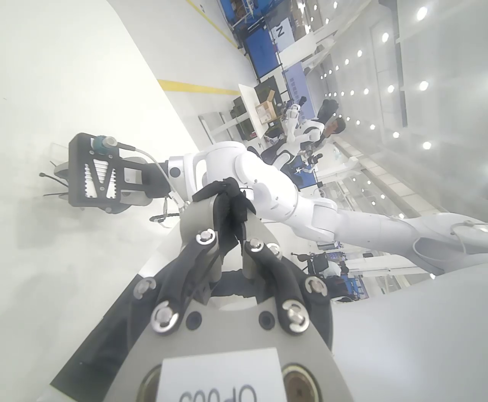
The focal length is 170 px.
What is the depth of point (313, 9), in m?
4.623
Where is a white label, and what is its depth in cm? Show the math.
Location: (246, 376)
Endpoints: (161, 374), (281, 374)
Size in pixels = 281 − 161 = 120 px
Real size ≈ 3.3 cm
Depth = focal length × real size ÷ size in pixels = 170 × 3.3 ÷ 120 = 4.7 cm
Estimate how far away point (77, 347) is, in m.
0.245
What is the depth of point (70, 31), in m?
0.355
